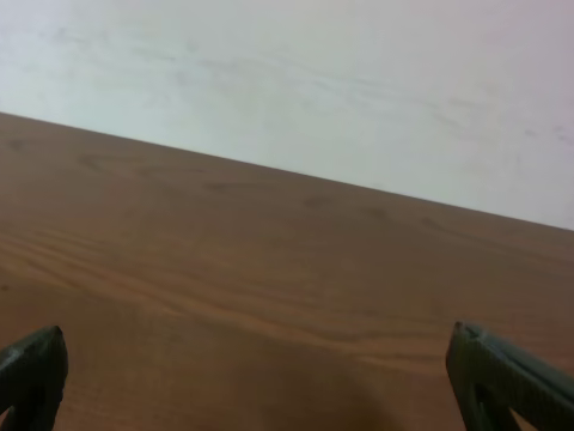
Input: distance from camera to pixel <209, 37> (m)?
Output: 0.535 m
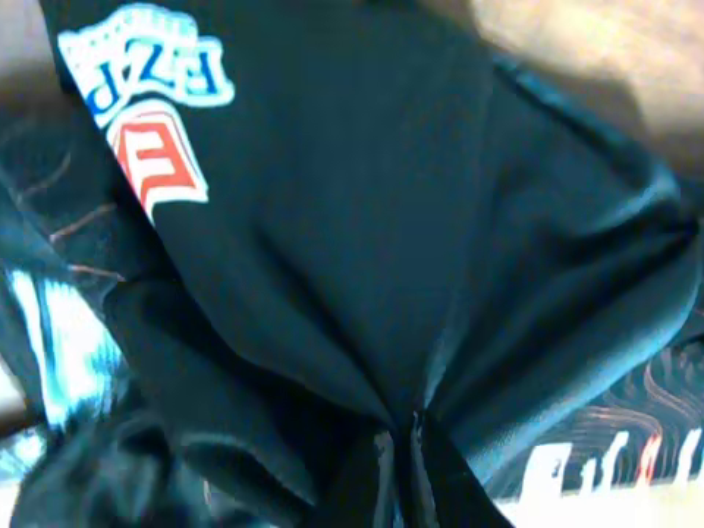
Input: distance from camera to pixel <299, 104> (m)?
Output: 0.136 m
